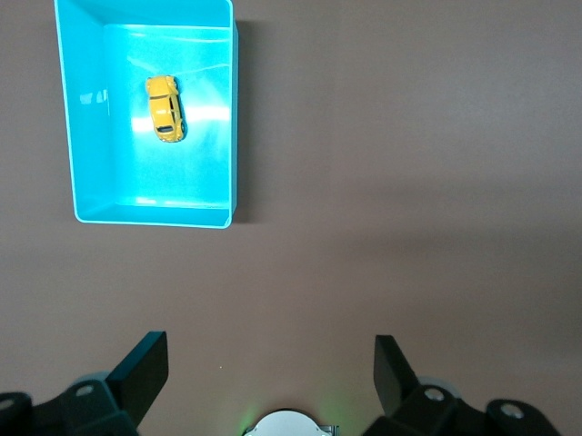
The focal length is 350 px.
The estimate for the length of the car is 10.5cm.
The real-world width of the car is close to 4.7cm.
